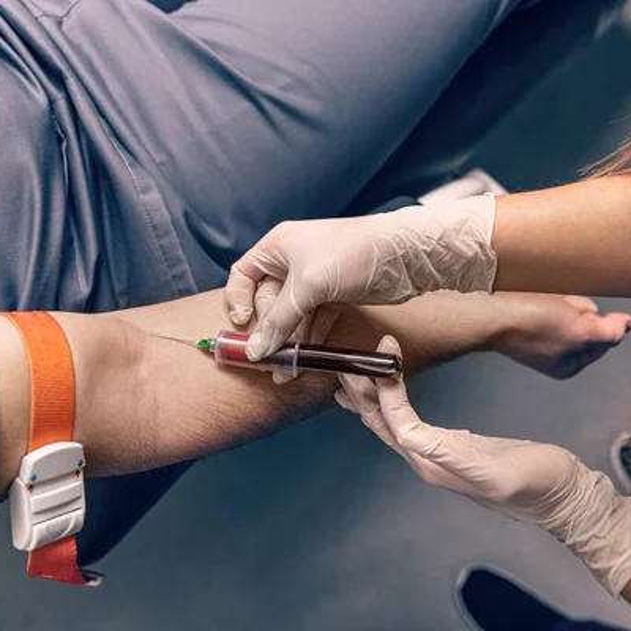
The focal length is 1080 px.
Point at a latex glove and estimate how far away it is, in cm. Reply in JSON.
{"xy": [513, 480], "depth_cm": 62.6}
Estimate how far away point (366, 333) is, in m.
0.675
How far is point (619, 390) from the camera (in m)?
0.777
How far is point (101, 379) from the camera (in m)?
0.595
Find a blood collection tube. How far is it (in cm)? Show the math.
Position in the image: (303, 357)
Opposite edges: (199, 346), (401, 368)
Size in pixels = √((401 − 199)² + (368 − 346)²) = 203 px
Physical size ≈ 11.7 cm
Depth = focal length × physical size / size in pixels = 1080 × 11.7 / 203 = 62.2 cm
